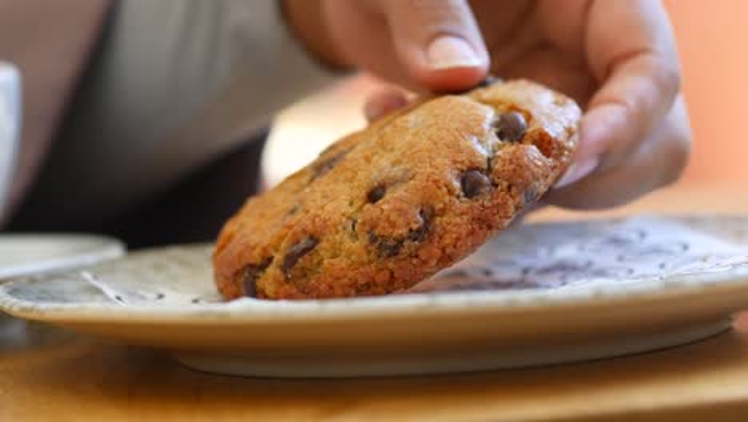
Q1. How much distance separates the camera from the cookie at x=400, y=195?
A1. Roughly 31 cm

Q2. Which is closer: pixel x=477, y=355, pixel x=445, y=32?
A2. Pixel x=477, y=355

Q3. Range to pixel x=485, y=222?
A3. Roughly 31 cm

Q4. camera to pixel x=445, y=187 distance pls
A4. Roughly 31 cm

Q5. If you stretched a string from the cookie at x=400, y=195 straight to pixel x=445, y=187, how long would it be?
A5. Roughly 1 cm

